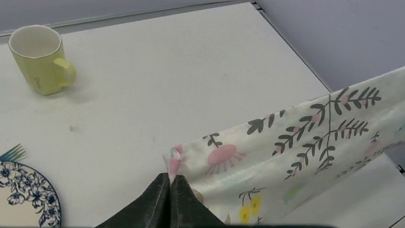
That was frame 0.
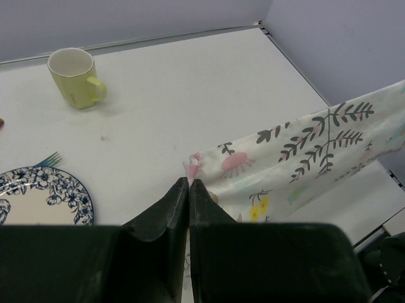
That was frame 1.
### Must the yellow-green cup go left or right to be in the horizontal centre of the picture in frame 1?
right

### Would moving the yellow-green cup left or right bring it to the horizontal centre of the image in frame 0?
right

